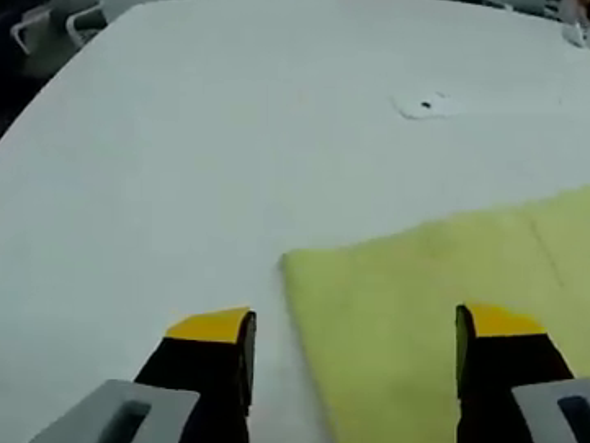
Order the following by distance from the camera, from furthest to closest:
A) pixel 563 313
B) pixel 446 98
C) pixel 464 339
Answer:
pixel 446 98, pixel 563 313, pixel 464 339

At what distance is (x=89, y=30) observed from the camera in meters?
1.401

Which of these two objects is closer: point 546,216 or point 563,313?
point 563,313

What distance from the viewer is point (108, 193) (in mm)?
237

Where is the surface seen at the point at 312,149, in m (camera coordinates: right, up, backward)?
(0.014, 0.057, -0.272)

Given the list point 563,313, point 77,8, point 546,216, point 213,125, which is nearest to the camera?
point 563,313

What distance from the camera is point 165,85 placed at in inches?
13.89

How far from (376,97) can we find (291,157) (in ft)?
0.443

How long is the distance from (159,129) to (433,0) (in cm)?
80.9

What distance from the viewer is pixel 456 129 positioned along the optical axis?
0.961ft

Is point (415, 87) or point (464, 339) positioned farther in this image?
point (415, 87)

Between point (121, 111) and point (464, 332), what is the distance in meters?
0.352

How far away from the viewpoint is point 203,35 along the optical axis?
18.53 inches

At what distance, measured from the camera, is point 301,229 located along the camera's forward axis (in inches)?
8.54

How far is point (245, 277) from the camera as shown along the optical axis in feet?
0.634

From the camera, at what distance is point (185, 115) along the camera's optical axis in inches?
12.11

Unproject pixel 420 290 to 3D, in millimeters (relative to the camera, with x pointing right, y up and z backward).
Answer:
(67, -40, -180)

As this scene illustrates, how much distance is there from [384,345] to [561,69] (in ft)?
1.994

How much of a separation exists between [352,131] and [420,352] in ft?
0.645

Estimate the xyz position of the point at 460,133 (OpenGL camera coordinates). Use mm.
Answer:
(153, 79, -288)

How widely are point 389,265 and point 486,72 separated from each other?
0.370 meters

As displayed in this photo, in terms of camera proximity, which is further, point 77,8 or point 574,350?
point 77,8

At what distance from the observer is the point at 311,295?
0.595 ft
